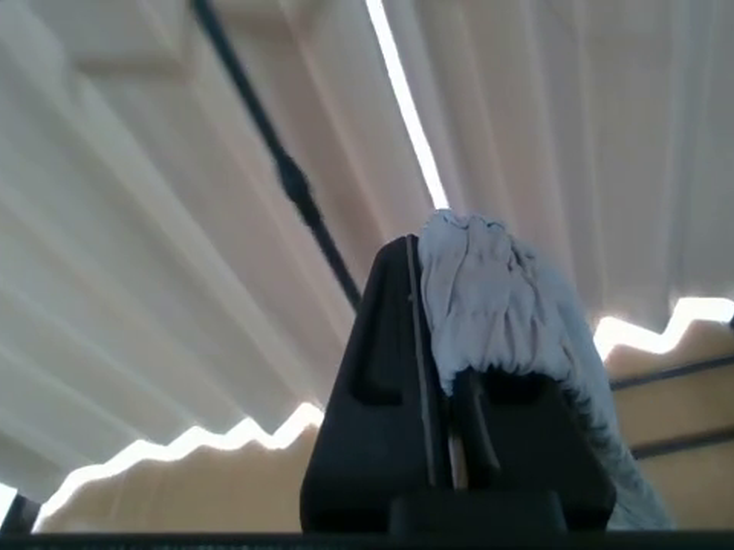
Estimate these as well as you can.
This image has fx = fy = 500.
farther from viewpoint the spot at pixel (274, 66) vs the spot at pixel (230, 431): spot at pixel (230, 431)
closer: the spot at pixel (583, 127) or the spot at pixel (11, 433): spot at pixel (583, 127)
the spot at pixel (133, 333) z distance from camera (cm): 111
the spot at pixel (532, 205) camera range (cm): 93
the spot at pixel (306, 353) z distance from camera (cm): 118
